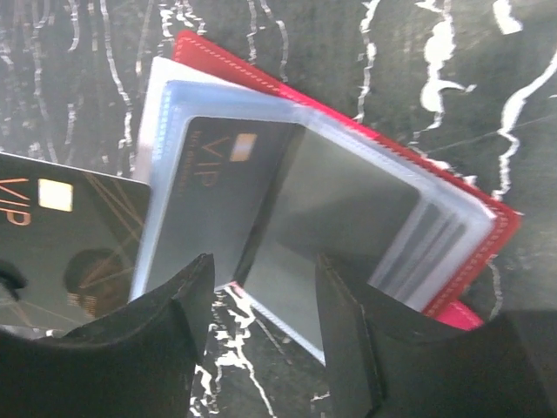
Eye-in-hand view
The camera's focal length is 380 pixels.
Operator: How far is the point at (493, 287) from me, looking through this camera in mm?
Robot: 143
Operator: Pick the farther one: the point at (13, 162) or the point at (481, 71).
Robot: point at (481, 71)
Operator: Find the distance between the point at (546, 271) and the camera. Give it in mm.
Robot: 133
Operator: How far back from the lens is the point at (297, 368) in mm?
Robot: 202
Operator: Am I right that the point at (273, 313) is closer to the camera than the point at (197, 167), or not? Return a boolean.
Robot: False
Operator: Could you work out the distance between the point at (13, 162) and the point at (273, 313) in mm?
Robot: 119
